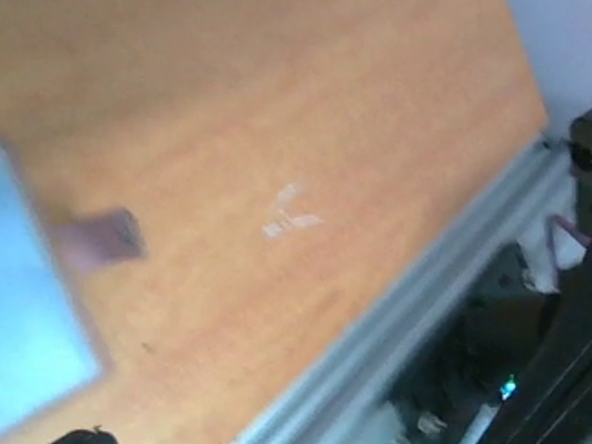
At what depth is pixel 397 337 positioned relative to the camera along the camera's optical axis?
0.445 m

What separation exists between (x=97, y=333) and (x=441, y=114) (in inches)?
12.43

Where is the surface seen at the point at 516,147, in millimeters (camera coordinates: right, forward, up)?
(193, 607, 66)

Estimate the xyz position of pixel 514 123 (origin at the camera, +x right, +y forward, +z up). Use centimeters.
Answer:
(19.2, 61.2, 8.7)

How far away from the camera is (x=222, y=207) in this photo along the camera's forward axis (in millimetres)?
366

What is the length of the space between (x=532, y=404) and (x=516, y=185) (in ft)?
1.631

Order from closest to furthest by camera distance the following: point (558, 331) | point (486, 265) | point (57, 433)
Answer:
point (558, 331), point (57, 433), point (486, 265)

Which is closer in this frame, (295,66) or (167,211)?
(167,211)

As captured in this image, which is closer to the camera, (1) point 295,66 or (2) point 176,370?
(2) point 176,370

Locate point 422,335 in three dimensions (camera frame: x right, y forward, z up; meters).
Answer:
(0.082, 0.455, -0.073)

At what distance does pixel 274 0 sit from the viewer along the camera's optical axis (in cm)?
41.6

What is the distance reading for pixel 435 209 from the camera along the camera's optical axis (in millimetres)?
501

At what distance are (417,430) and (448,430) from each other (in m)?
0.027

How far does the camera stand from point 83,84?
32.3cm

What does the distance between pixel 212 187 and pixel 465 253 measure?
0.228m

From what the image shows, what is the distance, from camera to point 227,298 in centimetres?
35.8

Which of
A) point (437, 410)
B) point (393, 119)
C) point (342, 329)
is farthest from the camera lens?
point (393, 119)

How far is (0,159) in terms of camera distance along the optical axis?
285 millimetres

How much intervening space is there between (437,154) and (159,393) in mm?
279

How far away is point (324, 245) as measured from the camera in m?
0.414

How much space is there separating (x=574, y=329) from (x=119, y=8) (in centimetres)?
27.6

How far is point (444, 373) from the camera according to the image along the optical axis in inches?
17.73

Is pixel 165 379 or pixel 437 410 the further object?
pixel 437 410
